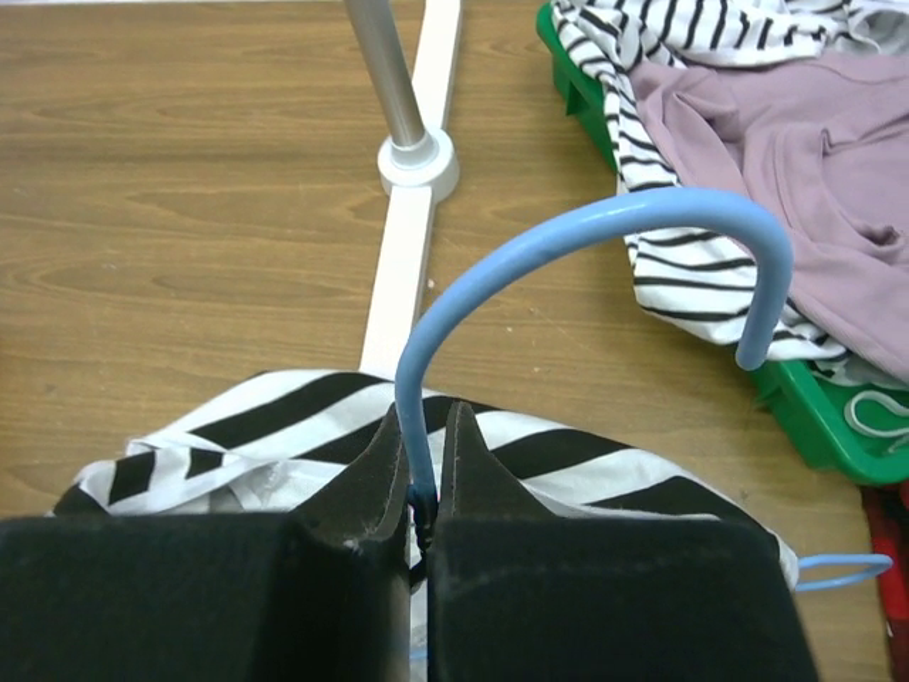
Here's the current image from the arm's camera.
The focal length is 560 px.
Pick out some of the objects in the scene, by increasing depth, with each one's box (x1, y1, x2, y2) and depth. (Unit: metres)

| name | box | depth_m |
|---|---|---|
| green plastic basket | [537, 4, 909, 486] | 0.274 |
| black white striped garment | [551, 0, 883, 384] | 0.291 |
| black white striped garment | [53, 369, 798, 648] | 0.335 |
| pink garment | [632, 54, 909, 382] | 0.336 |
| white metal rack | [345, 0, 462, 378] | 0.390 |

